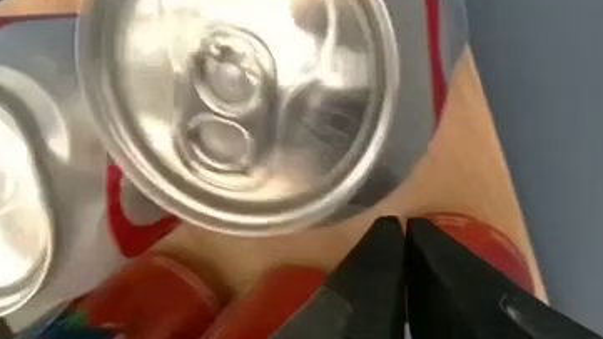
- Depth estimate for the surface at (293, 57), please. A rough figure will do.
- approximately 0.10 m
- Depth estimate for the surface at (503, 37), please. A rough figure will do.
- approximately 0.23 m
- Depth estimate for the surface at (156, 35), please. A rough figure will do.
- approximately 0.11 m
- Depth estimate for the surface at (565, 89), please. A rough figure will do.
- approximately 0.22 m
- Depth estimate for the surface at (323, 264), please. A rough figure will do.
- approximately 0.23 m
